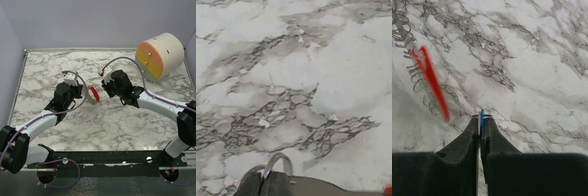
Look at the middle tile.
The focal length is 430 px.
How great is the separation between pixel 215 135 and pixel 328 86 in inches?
3.98

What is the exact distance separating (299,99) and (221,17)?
0.319ft

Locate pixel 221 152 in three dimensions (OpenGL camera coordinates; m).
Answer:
(-0.052, -0.039, -0.305)

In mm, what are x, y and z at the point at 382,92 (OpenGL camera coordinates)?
(73, 4, -360)

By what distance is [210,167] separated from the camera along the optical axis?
0.298 metres

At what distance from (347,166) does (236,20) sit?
6.02 inches

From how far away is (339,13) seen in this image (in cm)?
39.2

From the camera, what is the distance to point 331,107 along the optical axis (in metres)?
0.342

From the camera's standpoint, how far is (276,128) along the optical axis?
0.323 meters

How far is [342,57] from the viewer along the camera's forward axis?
369mm

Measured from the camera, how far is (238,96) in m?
0.330

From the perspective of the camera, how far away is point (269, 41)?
14.24 inches

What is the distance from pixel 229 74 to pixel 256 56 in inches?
1.12

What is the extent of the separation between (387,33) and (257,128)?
0.509ft

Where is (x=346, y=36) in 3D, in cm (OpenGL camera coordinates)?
(4.6, 5.3, -38.1)

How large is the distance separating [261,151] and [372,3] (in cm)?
18.5

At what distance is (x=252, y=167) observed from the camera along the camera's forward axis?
304mm

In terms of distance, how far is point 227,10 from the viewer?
0.368 metres
